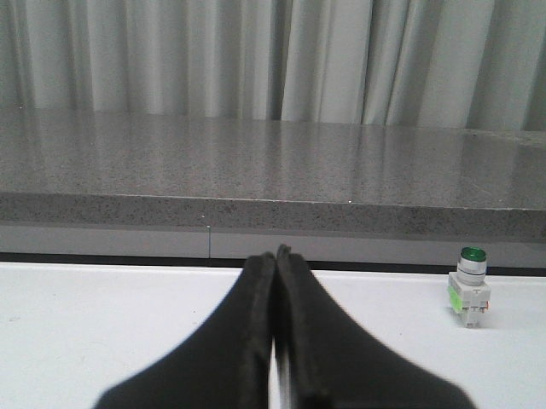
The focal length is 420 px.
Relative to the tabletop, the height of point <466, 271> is 60 millimeters.
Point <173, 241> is 30 millimeters above the tabletop.
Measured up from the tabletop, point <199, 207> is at 83 millimeters.
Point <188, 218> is 68 millimeters above the tabletop.
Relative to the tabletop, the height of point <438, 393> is 225 millimeters.
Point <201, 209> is 80 millimeters above the tabletop.
